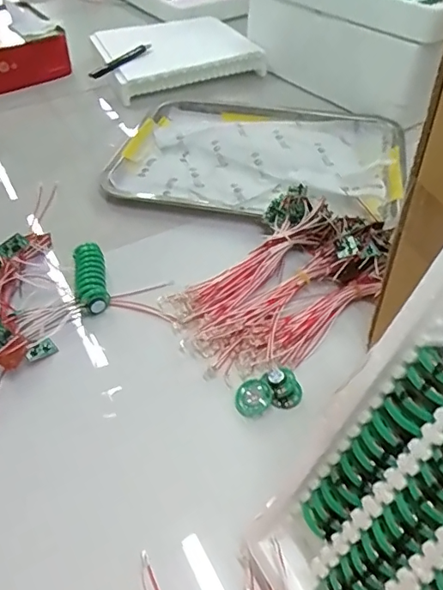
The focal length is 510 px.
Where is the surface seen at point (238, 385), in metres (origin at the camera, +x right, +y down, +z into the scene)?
(0.013, 0.071, 0.415)

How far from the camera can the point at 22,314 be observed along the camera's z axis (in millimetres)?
459

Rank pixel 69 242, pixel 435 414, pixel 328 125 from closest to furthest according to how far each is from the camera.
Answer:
pixel 435 414, pixel 69 242, pixel 328 125

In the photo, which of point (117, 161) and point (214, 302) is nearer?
point (214, 302)

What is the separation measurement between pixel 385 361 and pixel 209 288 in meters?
0.245

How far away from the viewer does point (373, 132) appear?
2.180 ft

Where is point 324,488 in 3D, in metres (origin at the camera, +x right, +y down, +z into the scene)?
(0.057, 0.107, 0.296)

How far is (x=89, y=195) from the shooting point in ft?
1.979

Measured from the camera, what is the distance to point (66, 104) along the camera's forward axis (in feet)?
2.715

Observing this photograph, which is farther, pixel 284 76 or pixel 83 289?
pixel 284 76

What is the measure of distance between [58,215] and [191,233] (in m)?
0.163

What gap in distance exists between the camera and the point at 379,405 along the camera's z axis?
0.884ft

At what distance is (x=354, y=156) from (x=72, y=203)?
13.85 inches

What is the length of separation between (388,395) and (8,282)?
360mm

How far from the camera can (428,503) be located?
0.806 ft

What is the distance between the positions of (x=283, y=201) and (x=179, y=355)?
189 mm

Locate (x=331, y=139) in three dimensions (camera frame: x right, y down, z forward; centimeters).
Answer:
(14.2, -20.1, 64.6)

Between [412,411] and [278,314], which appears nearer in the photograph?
[412,411]

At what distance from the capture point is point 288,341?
43.6cm

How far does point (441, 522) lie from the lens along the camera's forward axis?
0.794 feet

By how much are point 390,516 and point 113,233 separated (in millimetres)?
410

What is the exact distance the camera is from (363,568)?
271mm

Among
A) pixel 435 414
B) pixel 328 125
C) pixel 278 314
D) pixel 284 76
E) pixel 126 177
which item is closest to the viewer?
pixel 435 414
